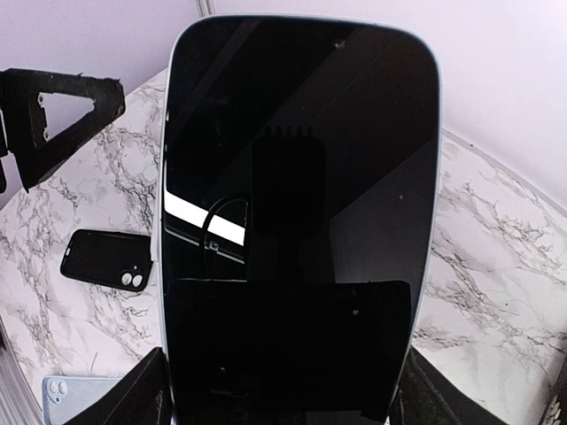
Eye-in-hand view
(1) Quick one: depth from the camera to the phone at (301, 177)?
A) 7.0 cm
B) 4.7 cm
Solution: A) 7.0 cm
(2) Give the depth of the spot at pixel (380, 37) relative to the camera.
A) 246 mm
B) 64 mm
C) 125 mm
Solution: B) 64 mm
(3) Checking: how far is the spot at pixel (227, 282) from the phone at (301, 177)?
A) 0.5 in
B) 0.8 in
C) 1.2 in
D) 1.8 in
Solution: C) 1.2 in
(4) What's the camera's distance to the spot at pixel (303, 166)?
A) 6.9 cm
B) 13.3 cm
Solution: A) 6.9 cm
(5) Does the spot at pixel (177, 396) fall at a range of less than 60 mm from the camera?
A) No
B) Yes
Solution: A) No
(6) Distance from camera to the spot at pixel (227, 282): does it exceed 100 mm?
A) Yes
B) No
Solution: B) No
